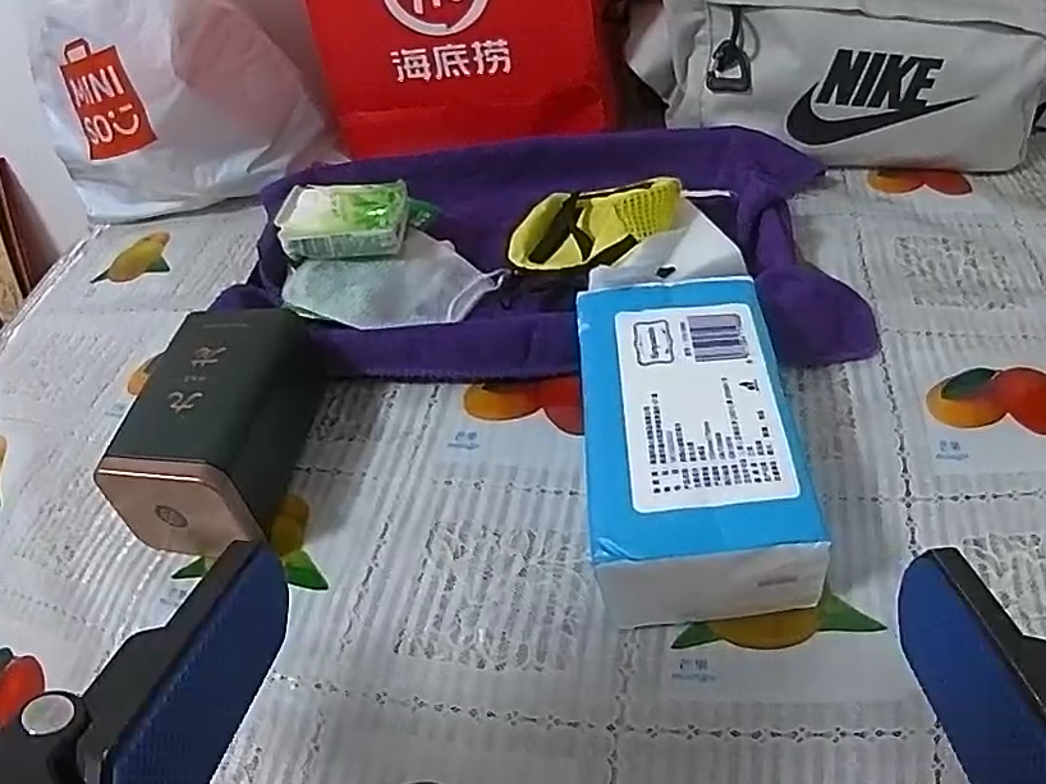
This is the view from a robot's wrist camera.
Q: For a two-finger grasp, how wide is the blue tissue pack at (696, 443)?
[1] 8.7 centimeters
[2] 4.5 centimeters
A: [1] 8.7 centimeters
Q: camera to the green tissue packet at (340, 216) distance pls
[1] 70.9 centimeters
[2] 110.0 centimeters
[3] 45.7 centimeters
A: [3] 45.7 centimeters
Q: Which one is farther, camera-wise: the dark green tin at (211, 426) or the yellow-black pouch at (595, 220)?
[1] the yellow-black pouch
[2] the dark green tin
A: [1] the yellow-black pouch
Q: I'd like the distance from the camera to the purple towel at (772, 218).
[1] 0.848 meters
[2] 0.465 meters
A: [2] 0.465 meters
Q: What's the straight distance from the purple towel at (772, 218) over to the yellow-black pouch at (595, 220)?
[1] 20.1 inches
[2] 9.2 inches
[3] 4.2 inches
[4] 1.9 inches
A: [3] 4.2 inches
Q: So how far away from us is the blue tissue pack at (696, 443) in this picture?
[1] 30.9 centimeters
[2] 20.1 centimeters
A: [1] 30.9 centimeters
